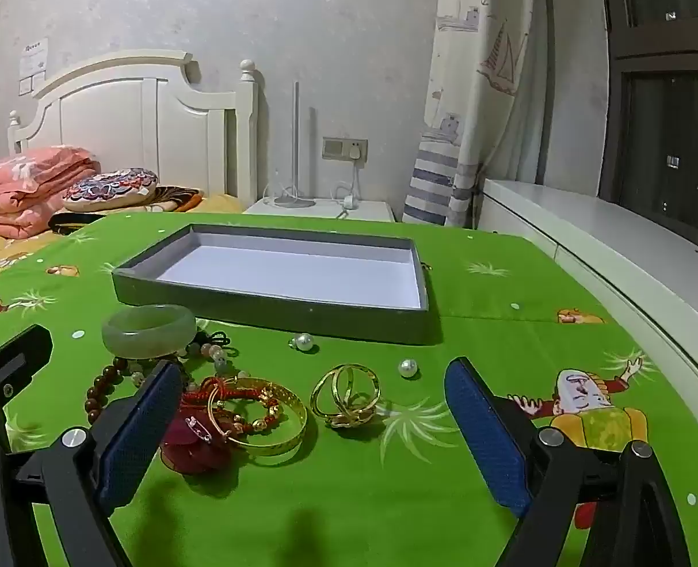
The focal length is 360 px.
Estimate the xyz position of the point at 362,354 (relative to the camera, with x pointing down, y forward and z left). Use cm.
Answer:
(5.4, 26.7, -1.0)

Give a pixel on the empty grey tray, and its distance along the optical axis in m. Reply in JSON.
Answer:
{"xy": [267, 313], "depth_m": 0.280}

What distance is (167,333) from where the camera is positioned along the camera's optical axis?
0.723ft

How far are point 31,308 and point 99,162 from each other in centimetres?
144.4

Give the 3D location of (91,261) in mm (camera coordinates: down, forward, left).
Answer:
(-26, 379, 338)

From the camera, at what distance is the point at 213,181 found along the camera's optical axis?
1.33 meters

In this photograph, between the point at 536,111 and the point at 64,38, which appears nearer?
the point at 536,111

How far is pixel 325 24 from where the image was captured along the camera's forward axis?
1.10m

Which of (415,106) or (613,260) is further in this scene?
(415,106)

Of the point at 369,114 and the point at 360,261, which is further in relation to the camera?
the point at 369,114

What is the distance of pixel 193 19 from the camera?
1.07 m

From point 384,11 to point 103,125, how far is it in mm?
1314

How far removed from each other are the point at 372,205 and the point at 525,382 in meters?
1.14

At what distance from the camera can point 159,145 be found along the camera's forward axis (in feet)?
4.16

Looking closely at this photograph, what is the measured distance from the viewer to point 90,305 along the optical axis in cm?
28.6

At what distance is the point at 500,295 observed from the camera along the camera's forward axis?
369 mm

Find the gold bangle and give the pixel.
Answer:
(275, 428)

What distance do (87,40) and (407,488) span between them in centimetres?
202.4

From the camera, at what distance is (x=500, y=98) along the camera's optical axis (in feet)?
2.36
